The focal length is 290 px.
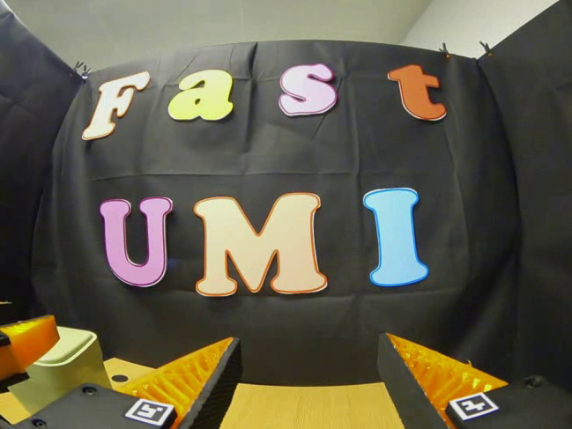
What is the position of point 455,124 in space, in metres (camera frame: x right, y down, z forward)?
(0.607, -0.372, 0.837)

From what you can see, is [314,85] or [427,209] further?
[314,85]

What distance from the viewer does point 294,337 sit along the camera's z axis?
71.5 centimetres

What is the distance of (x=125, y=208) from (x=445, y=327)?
1.07 metres

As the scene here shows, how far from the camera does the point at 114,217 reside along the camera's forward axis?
0.81 metres

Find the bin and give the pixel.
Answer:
[66, 363]

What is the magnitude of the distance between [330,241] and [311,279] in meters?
0.13

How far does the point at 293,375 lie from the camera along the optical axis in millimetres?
693

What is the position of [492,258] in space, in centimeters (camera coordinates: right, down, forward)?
(63.4, 15.9, 69.1)

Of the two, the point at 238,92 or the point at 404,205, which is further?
the point at 238,92

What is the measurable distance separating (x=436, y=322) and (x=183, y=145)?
39.31 inches

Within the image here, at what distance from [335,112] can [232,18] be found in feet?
6.26

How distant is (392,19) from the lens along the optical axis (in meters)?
1.81

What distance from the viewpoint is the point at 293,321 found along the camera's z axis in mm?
725

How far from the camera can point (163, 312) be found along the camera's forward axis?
738mm

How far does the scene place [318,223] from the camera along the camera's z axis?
785 mm

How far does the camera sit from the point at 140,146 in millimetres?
867
